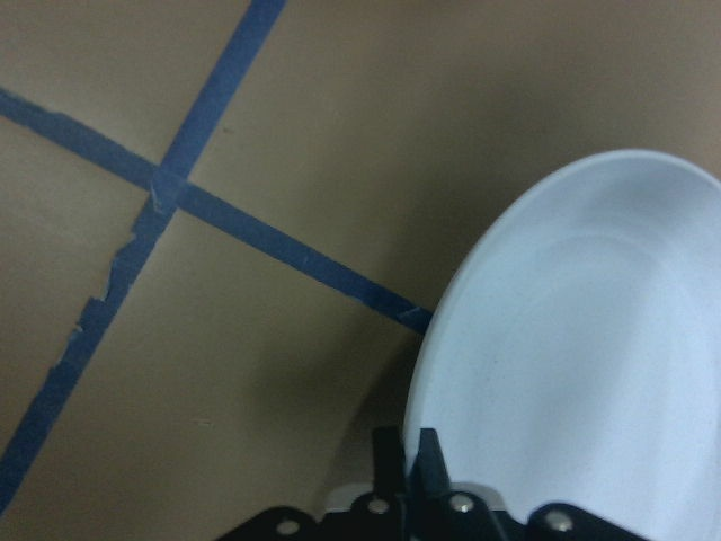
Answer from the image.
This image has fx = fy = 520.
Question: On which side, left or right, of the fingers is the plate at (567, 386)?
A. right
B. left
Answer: A

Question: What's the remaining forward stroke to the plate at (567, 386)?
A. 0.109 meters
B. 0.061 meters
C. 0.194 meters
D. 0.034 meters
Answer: B

